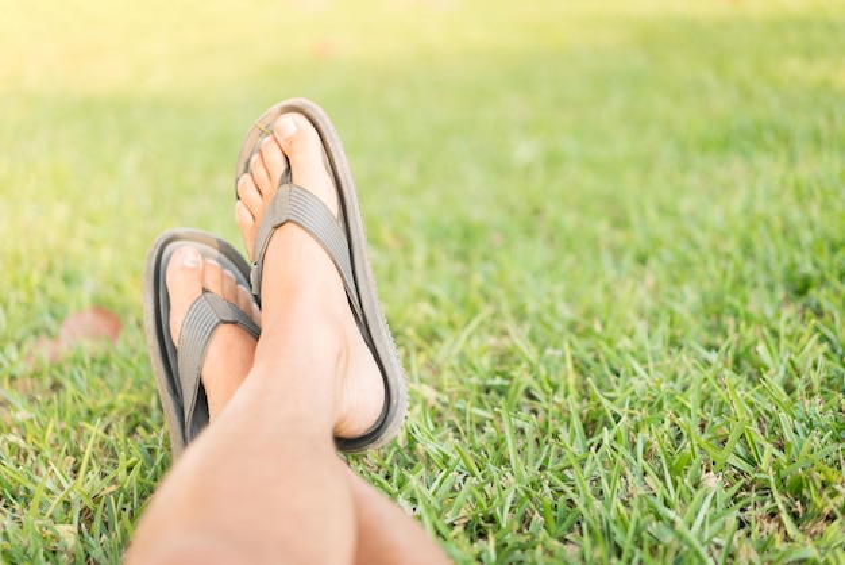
> Need to know if the sandal strap located at (200, 341) is further from the camera than the brown leaf located at (77, 334).
nope
> Camera-to-flip flop sandal located at (339, 250) range? (in mm) Number only.
846
> What depth would a depth sensor at the camera report for point (92, 225)? (in mm) Number only.
1190
